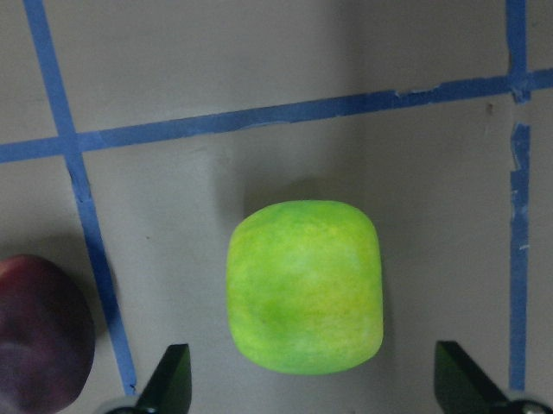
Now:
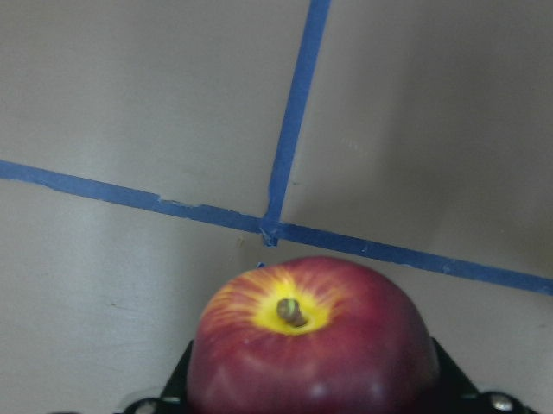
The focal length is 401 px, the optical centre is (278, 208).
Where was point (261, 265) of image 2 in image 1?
[519, 125]
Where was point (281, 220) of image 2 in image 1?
[528, 69]
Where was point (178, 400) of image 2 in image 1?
on the gripper
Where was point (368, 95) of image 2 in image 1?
out of view
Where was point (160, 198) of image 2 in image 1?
[397, 92]
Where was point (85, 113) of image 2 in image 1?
[301, 31]
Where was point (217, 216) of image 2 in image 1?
[460, 90]
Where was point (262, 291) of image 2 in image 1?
out of view
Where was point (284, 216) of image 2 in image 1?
[531, 64]
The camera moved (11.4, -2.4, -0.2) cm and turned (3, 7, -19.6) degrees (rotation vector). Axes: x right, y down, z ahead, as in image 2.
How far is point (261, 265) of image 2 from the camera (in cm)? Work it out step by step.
In image 1: (519, 125)
Lens distortion: small
With the camera's turn undone = (519, 125) rotated by (-3, -7, 19.6) degrees = (466, 222)
Shift in x = 466 - 261 = 205 px
Pixels from centre = 466 - 278 = 188 px
Depth = (focal length * move right - pixels from centre * move ahead) / shift = (401 * 11.4 - 188 * (-0.2)) / 205 = (4571.4 - (-37.6)) / 205 = 4609 / 205 = 22.5 cm
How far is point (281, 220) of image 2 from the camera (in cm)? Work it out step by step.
In image 1: (528, 69)
Lens distortion: small
With the camera's turn undone = (528, 69) rotated by (-3, -7, 19.6) degrees = (488, 177)
Shift in x = 488 - 281 = 207 px
Pixels from centre = 488 - 278 = 210 px
Depth = (focal length * move right - pixels from centre * move ahead) / shift = (401 * 11.4 - 210 * (-0.2)) / 207 = (4571.4 - (-42)) / 207 = 4613.4 / 207 = 22.3 cm
